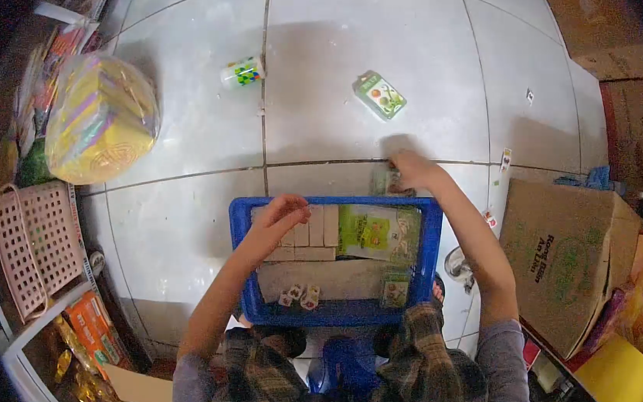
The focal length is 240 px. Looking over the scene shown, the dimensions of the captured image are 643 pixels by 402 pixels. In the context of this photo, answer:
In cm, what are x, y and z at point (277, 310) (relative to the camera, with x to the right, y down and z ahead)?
(-9.5, 23.1, 46.0)

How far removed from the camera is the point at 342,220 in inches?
17.71

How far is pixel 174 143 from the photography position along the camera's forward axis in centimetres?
44.5

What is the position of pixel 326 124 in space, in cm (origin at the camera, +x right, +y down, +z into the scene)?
(0.9, -14.8, 44.1)

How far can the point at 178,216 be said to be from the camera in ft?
1.55

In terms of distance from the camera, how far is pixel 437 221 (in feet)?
1.26

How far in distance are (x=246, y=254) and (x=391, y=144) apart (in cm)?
32.2

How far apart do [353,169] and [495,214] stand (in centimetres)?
37.0

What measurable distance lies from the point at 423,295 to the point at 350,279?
15.4cm

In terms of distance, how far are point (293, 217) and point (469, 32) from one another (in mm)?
614

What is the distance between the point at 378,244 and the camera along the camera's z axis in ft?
1.42

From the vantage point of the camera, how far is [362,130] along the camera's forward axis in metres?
0.44

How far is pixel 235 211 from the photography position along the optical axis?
39.1cm

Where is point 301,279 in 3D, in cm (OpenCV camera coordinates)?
(-4.2, 16.1, 46.7)

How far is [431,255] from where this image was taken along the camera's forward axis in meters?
0.40

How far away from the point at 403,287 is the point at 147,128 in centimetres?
65.8

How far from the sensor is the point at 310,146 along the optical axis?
0.45 meters
